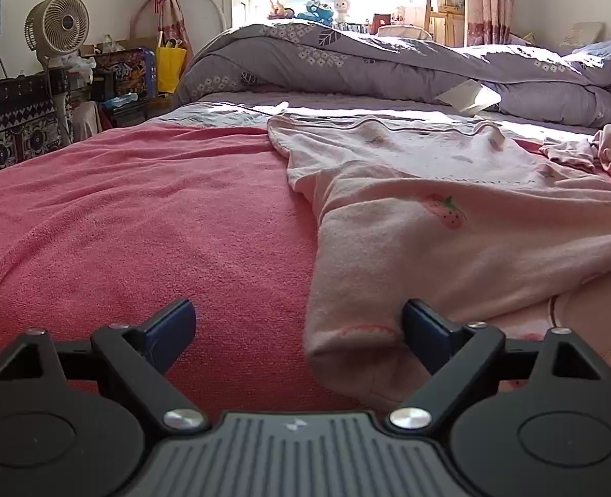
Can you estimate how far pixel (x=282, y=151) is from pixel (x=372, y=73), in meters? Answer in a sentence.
The actual distance between pixel (x=372, y=73) and pixel (x=282, y=151) is close to 0.755 m.
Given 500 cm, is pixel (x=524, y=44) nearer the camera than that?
Yes
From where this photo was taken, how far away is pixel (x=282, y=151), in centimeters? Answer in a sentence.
The estimated depth of pixel (x=282, y=151) from the camera is 41.6 cm.
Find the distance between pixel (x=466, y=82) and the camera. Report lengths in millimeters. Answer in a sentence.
In camera coordinates, pixel (x=466, y=82) has a depth of 971 mm.
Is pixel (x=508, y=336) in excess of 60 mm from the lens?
Yes
